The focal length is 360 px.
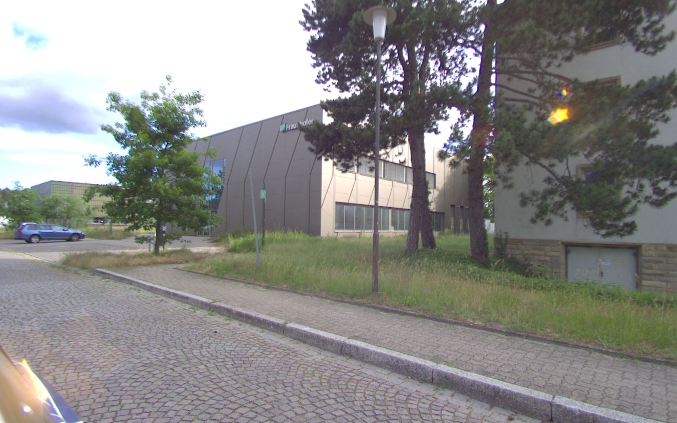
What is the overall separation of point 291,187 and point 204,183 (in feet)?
44.5

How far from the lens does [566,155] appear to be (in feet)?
28.9

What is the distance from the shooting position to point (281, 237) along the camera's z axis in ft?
79.9

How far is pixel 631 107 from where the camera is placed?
995 cm

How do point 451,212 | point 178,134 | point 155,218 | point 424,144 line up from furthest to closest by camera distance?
point 451,212, point 424,144, point 155,218, point 178,134

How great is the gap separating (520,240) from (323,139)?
10854mm

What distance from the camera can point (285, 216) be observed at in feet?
92.4

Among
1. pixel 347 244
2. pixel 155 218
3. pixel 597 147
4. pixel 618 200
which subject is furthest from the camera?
pixel 347 244

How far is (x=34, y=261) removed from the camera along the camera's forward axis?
614 inches

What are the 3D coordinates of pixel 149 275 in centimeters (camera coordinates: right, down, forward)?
(-536, 177, 1020)

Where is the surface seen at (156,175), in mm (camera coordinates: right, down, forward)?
(-7160, -1365, 14189)

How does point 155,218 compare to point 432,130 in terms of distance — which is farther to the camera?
point 155,218

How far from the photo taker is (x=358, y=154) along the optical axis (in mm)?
11978

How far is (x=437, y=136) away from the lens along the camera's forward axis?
11775mm

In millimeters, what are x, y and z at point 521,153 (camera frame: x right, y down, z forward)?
(4267, -1306, 8529)

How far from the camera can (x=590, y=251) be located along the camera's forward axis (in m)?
15.7

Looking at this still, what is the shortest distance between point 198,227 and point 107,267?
3972 millimetres

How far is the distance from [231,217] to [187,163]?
19.5 metres

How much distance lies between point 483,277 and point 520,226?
964cm

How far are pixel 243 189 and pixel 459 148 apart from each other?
2616cm

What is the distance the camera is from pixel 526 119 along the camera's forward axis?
339 inches

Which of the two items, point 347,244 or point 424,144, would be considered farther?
point 347,244

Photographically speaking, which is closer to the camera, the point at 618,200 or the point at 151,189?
the point at 618,200
